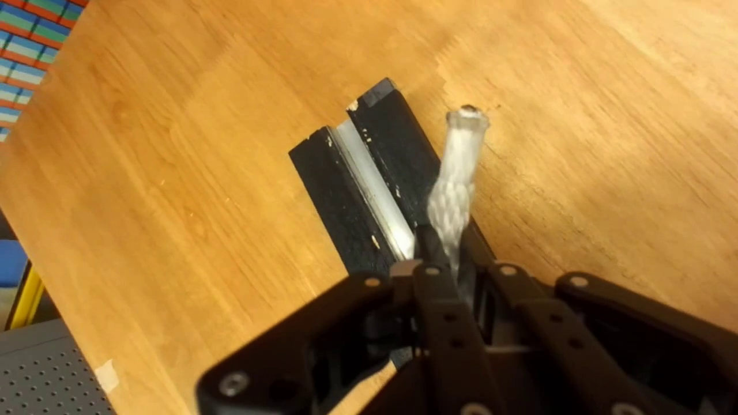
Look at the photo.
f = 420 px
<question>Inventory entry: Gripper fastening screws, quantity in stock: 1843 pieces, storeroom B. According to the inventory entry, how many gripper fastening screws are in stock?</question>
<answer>The inventory entry records 1843 pieces in stock.</answer>
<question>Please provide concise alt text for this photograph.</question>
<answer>A black gripper is positioned over a dark block with a pale channel, with a white, rope-like piece close by.</answer>
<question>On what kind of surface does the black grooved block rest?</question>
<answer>The black grooved block rests on a wooden tabletop.</answer>
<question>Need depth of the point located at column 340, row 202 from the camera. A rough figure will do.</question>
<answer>219 mm</answer>
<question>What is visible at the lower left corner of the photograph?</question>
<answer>A grey surface dotted with small dark holes is visible at the lower left corner.</answer>
